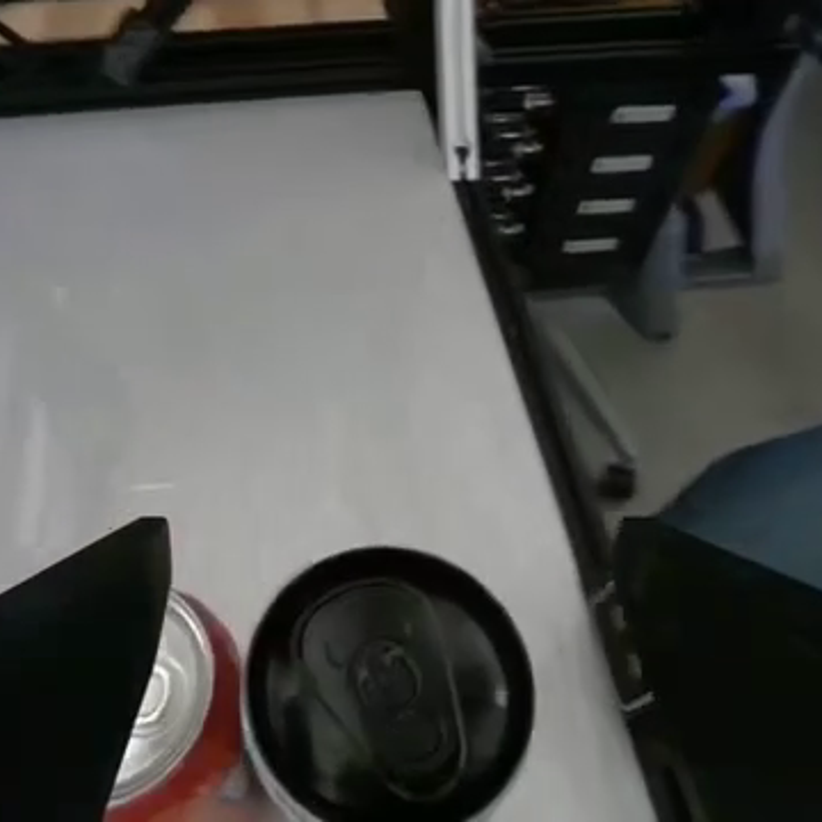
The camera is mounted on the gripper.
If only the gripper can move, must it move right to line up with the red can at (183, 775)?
No.

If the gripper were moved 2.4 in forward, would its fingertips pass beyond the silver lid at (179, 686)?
Yes.

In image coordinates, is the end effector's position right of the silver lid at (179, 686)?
Yes.

